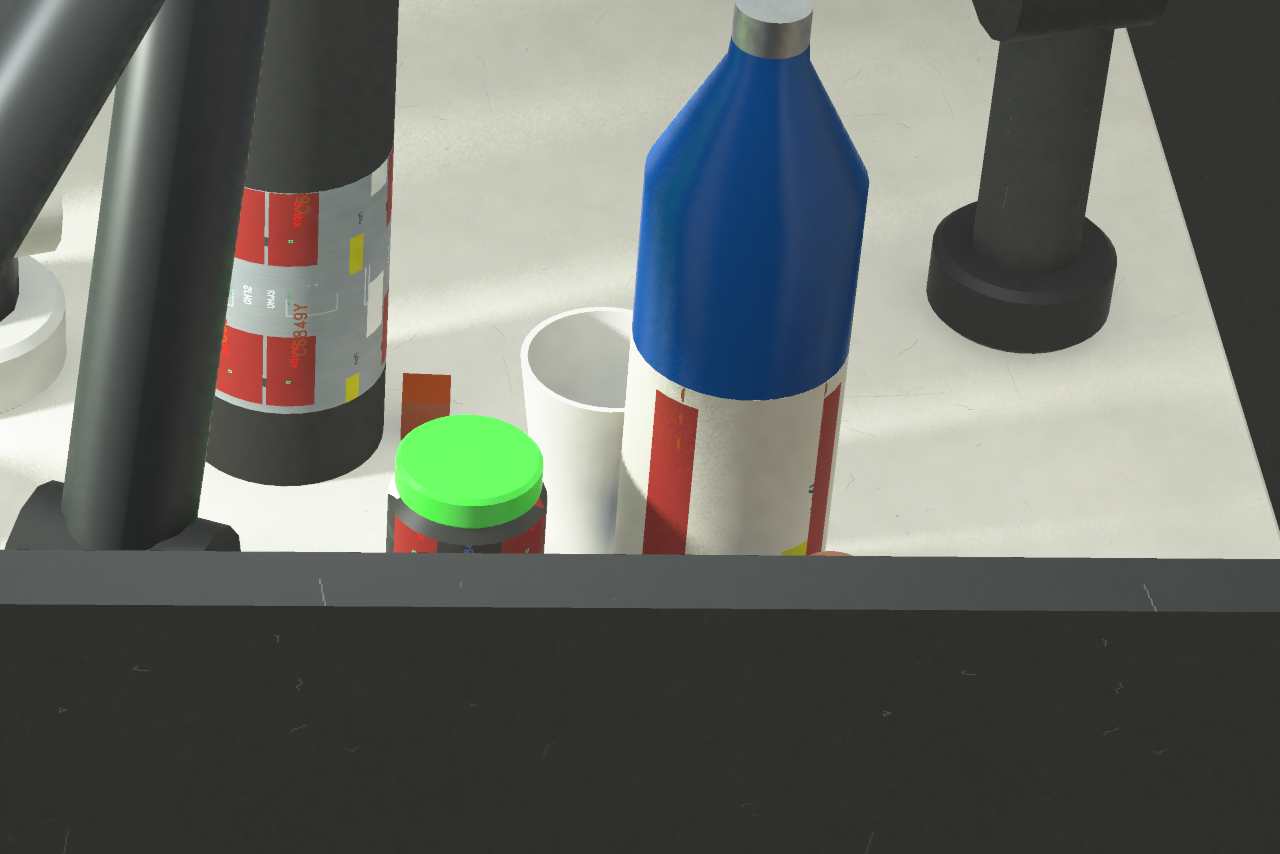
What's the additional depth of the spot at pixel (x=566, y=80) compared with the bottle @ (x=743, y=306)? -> 1.6 feet
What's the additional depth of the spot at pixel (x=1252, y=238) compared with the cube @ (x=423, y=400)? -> 6.0 feet
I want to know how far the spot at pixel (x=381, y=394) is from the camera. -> 6.0 feet
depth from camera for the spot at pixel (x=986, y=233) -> 6.3 feet
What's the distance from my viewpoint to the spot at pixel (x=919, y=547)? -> 5.9 feet
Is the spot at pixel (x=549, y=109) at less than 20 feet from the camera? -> Yes
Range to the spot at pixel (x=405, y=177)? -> 6.6 feet
